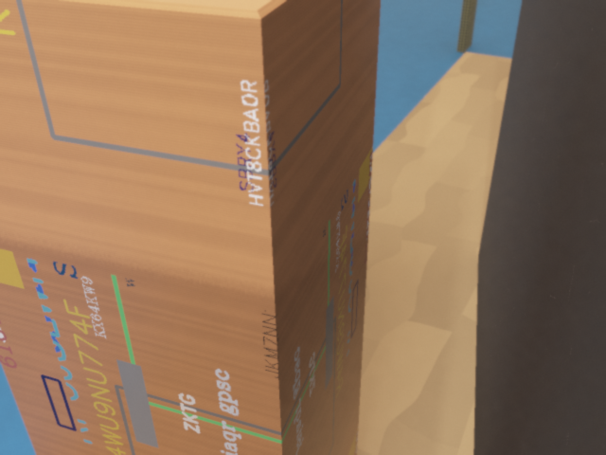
Q: Checking: how far is the surface at (543, 156) from my camera right now (centimeters)? Tell me briefly.
A: Somewhere near 16.1 centimeters.
Q: I want the depth gap: how far behind the surface at (573, 113) is the surface at (483, 331) (centimeters)? Answer in a sentence.
A: Depth difference is 13.6 centimeters.
Q: Checking: how far is the surface at (543, 318) from my camera right now (centimeters)? Tell me briefly.
A: About 13.6 centimeters from the camera.
Q: Who is nearer to the camera, the surface at (567, 183) or the surface at (423, 438)? Answer in a sentence.
A: The surface at (567, 183) is in front.
Q: What's the range from the camera to the surface at (172, 358) (centimeters)? Answer in a sentence.
A: It's about 12.6 centimeters away.
Q: What is the Euclidean distance between the surface at (423, 438) and the surface at (172, 358) (centimeters)? Tell me briefly.
A: Close to 15.5 centimeters.
Q: Let me check the distance from the surface at (543, 318) to the surface at (573, 113). (in centimeters) Answer in a sentence.
A: It's about 4.3 centimeters.
